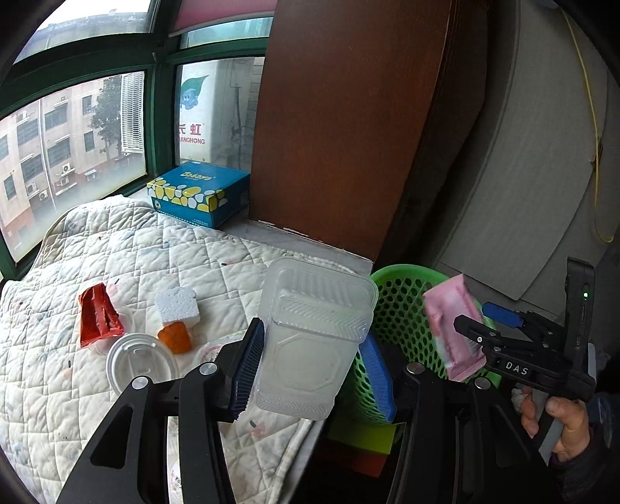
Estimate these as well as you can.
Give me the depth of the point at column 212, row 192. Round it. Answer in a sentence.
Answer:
The point at column 212, row 192 lies at roughly 17 inches from the camera.
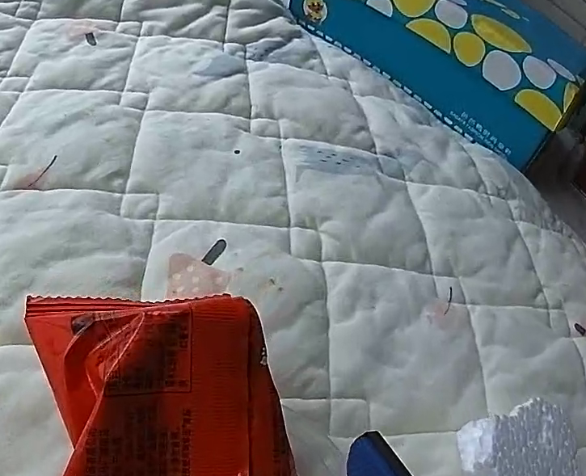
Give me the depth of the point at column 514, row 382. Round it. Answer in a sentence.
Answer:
The point at column 514, row 382 lies at roughly 8 inches from the camera.
